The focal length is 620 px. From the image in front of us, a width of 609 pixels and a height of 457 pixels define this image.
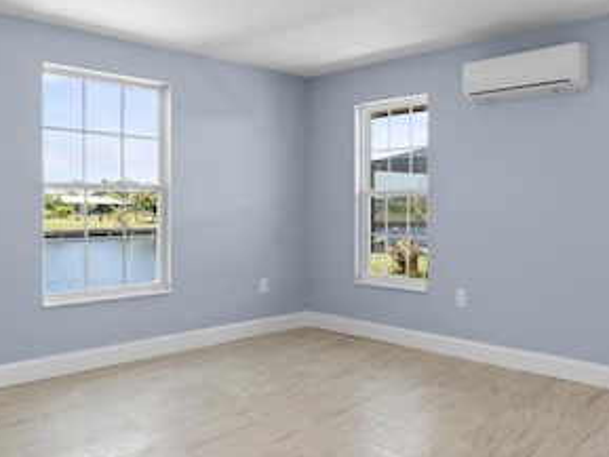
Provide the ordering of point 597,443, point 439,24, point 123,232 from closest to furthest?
point 597,443
point 439,24
point 123,232

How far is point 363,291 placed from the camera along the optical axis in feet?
18.7

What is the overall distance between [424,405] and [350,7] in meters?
2.59

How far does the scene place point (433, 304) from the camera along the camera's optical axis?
509 centimetres

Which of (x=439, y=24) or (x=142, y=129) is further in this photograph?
(x=142, y=129)

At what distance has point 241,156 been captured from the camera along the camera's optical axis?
575 cm

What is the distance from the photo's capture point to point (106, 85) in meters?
5.09

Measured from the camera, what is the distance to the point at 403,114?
5495 millimetres

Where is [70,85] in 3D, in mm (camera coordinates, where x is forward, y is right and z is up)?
(4901, -1727, 1091)

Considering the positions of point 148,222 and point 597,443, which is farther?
point 148,222

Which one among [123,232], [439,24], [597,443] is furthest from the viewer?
[123,232]

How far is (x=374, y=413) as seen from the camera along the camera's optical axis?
12.0 feet

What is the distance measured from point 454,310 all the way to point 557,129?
5.47 feet

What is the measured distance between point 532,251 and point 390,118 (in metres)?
1.95

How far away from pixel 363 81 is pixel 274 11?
1.69 meters

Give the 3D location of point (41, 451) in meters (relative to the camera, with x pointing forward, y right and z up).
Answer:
(3.34, -1.29, -1.11)

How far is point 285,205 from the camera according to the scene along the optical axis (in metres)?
6.10

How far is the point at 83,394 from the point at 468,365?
106 inches

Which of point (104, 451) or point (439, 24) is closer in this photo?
point (104, 451)

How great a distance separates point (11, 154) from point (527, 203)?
143 inches

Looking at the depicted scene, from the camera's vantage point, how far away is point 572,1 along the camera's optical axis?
3677mm

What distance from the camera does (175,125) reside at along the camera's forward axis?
5347mm

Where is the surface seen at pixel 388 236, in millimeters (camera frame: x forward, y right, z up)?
(5630, 798, -72)
